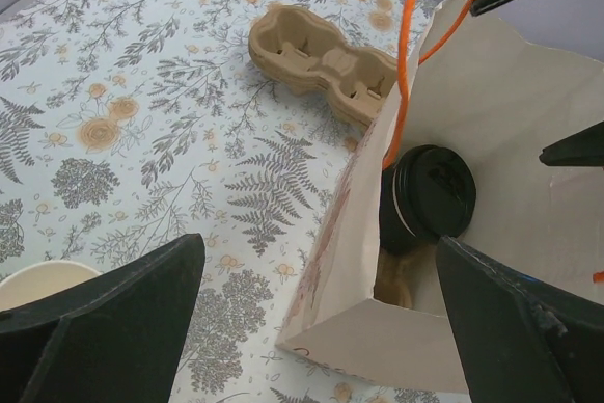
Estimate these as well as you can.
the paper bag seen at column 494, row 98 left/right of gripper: Right
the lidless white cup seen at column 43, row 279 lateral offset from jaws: Left 202 mm
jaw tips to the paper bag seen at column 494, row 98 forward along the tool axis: 174 mm
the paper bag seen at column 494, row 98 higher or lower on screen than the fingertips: Higher
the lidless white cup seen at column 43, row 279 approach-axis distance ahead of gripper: 57 mm
